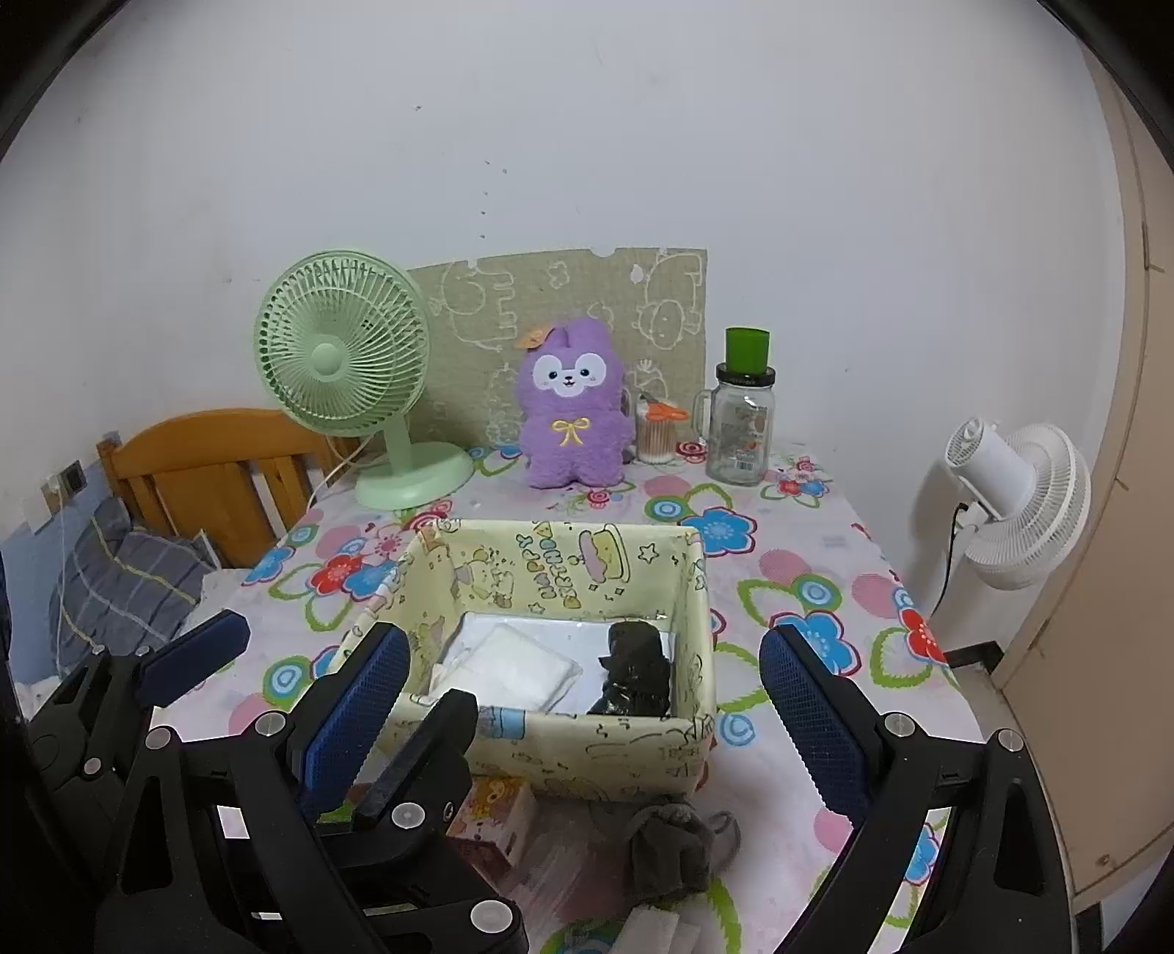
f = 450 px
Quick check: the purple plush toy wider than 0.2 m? no
